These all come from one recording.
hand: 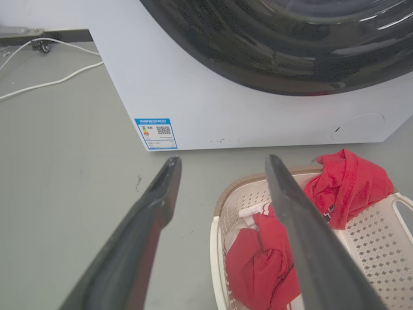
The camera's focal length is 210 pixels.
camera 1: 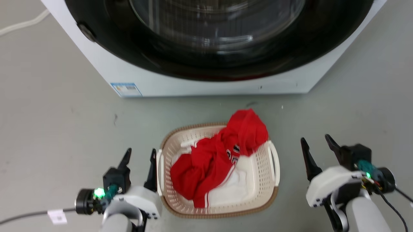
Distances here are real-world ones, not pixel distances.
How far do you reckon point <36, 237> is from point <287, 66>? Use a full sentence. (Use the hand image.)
distance from point <36, 237> to point <287, 66> is roughly 59.5 cm
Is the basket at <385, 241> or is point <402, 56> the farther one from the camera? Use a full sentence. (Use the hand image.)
Comparing point <402, 56> and the basket at <385, 241>, the more distant object is the basket at <385, 241>.
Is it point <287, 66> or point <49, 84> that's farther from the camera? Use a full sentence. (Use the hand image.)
Of the two, point <287, 66> and point <49, 84>, the farther is point <49, 84>.
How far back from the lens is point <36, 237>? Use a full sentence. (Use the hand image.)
The distance from the camera to point <36, 237> is 47.6 cm.
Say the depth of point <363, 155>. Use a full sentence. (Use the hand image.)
Looking through the camera, point <363, 155> is about 51.3 cm away.
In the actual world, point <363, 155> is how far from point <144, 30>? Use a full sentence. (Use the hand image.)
The distance from point <363, 155> to point <144, 30> is 57.3 cm.
